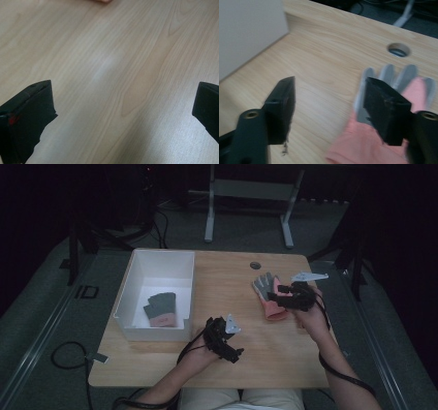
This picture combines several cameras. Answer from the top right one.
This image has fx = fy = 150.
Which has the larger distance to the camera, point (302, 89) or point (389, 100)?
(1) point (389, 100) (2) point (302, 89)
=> (2)
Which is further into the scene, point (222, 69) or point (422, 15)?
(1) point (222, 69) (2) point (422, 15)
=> (2)
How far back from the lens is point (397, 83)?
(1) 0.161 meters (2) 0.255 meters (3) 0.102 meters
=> (2)
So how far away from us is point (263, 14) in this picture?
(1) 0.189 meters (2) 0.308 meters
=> (2)
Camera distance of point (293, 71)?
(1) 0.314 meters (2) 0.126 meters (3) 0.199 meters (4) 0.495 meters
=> (1)
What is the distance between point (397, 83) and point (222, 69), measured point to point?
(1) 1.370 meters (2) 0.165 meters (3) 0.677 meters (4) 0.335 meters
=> (4)
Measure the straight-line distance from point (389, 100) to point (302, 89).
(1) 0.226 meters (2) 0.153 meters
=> (1)
